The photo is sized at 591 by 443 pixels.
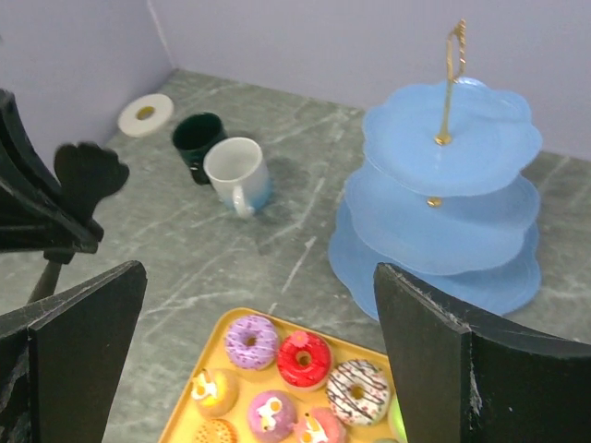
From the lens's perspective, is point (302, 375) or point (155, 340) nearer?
point (302, 375)

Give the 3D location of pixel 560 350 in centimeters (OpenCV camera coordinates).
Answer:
(4.1, 2.0, 6.5)

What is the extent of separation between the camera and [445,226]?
45.2cm

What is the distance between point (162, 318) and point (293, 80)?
1.626 feet

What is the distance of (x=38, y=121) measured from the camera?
2.293 feet

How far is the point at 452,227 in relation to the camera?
44.9 centimetres

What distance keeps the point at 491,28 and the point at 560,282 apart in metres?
0.332

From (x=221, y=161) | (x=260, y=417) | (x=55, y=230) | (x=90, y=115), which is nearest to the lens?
(x=55, y=230)

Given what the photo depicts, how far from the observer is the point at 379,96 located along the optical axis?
696 millimetres

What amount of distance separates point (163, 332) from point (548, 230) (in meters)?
0.535

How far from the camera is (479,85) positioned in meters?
0.408

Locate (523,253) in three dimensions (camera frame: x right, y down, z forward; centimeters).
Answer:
(28.6, 4.0, 51.8)

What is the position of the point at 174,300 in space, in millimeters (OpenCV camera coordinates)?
(-176, 115, 575)

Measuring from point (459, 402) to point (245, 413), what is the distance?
1.457 ft

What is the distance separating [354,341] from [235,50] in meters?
0.598

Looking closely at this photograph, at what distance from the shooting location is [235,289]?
56.9 cm

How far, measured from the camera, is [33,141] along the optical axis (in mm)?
703

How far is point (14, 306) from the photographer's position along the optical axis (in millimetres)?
616

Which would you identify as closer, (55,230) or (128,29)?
(55,230)

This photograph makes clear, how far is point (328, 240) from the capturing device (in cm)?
58.9

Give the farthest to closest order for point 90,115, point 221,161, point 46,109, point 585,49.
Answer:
point 90,115 → point 46,109 → point 221,161 → point 585,49

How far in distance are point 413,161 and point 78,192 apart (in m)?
0.287

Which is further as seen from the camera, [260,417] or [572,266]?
[572,266]
